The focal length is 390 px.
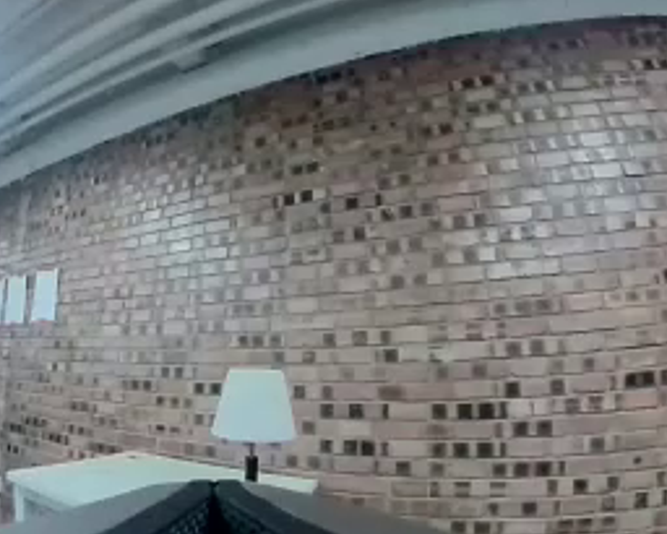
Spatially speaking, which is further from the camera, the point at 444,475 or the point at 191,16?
the point at 191,16

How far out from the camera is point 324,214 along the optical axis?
1483 mm

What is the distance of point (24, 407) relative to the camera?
5.176 feet

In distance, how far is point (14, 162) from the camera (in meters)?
2.147

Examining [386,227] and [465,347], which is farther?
[386,227]

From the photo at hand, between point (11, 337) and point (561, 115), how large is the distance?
9.300 feet

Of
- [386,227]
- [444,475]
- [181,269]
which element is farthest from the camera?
[181,269]

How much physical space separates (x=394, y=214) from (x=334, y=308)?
389 millimetres

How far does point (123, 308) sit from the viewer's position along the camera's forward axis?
5.201ft

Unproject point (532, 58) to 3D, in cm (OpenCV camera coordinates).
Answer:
(80.5, -79.6, 146.2)

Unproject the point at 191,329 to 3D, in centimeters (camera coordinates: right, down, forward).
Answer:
(-55.7, 25.0, 147.7)

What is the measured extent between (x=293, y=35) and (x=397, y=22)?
19.09 inches

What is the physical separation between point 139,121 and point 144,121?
0.041 metres

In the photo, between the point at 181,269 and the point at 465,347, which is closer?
the point at 465,347

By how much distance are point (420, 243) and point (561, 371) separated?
596 millimetres

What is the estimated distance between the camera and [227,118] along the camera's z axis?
1.723 metres

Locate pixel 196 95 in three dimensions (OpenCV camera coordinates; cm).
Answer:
(-64.5, -88.1, 181.5)

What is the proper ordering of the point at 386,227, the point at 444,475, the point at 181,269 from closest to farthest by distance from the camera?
the point at 444,475, the point at 386,227, the point at 181,269

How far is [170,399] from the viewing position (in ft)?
4.645

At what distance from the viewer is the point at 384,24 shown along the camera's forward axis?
1.657 m

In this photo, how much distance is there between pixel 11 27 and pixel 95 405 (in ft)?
7.242

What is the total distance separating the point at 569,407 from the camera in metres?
1.141

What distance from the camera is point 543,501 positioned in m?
1.078
